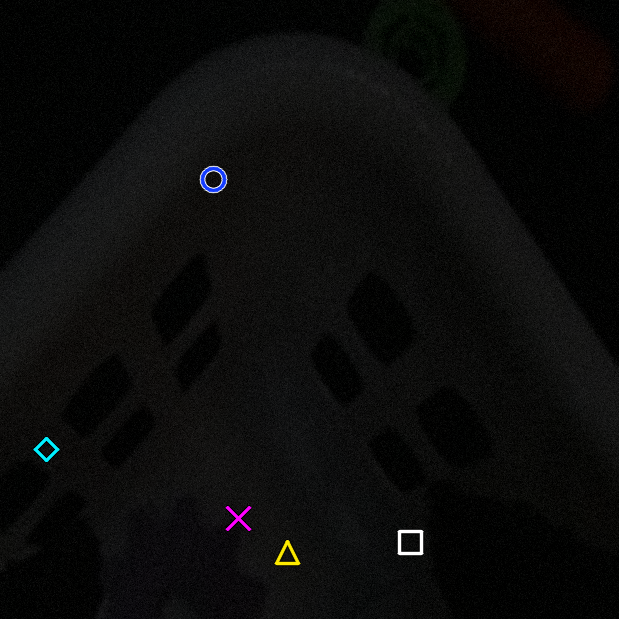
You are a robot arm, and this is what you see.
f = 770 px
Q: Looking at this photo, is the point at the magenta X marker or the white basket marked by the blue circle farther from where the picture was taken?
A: The point at the magenta X marker
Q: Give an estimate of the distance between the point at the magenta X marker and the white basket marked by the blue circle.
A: Around 4.1 inches
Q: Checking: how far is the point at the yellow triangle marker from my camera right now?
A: Around 9.1 inches
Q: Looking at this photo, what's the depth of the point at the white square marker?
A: Around 8.8 inches
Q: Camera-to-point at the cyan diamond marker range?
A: Around 6.4 inches
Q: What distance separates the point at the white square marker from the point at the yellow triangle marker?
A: Around 1.5 inches
